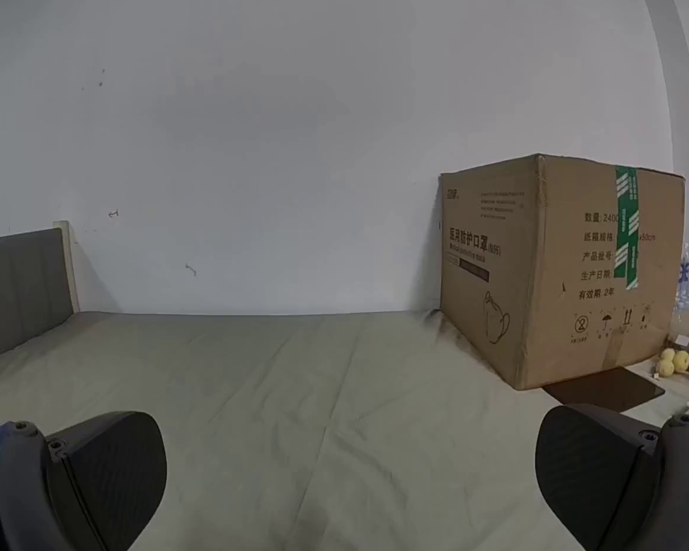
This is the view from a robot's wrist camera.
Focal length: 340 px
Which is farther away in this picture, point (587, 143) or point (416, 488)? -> point (587, 143)
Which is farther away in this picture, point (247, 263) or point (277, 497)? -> point (247, 263)
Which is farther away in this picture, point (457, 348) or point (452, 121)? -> point (452, 121)
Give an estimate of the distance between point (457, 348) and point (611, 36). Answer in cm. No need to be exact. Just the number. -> 167
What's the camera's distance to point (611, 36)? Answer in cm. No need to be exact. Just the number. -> 98
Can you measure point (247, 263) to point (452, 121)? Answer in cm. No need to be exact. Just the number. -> 91
